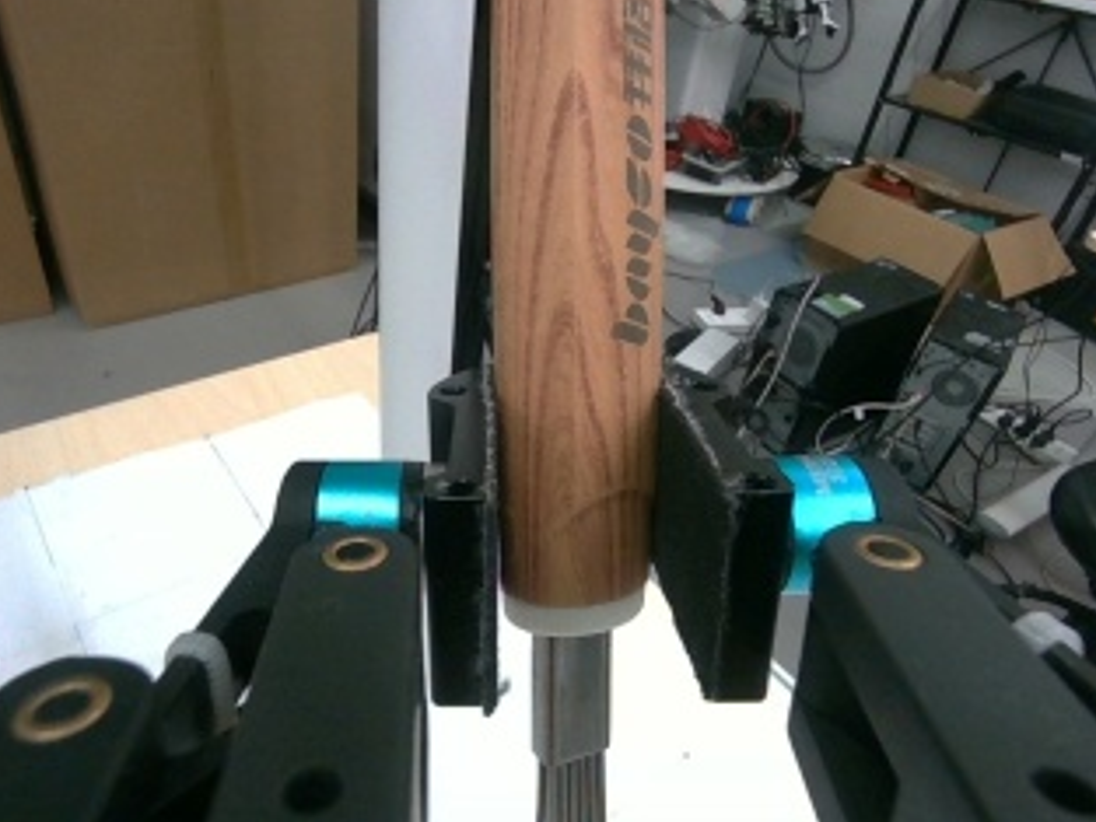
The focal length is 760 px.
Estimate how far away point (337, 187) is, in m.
2.001
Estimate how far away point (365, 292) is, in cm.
208.8
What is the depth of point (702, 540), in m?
0.080
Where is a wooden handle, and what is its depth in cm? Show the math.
Pixel: (548, 292)
Endpoints: (495, 309), (660, 309)
Size in pixels = 660 - 495 = 165 px
True size ~ 2.0 cm
Distance = focal length * true size / size in pixels = 760 * 2.0 / 165 = 9.2 cm
